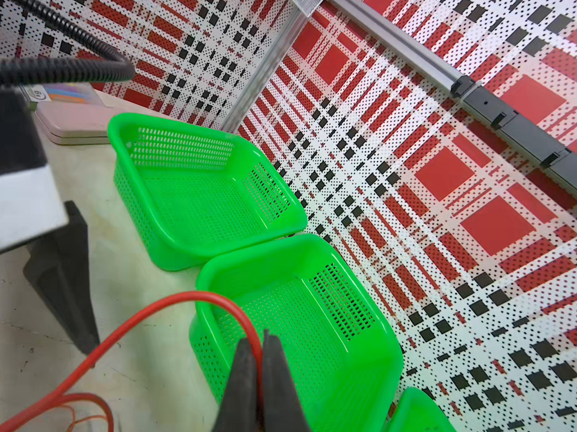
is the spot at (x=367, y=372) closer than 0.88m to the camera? yes
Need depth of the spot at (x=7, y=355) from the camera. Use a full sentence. As far as I can tell, the spot at (x=7, y=355) is 0.228m from the camera.
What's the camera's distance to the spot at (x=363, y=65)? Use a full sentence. The spot at (x=363, y=65) has a depth from the camera of 0.639m.
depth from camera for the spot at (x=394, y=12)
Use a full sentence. The camera depth at the spot at (x=394, y=12) is 0.600m.
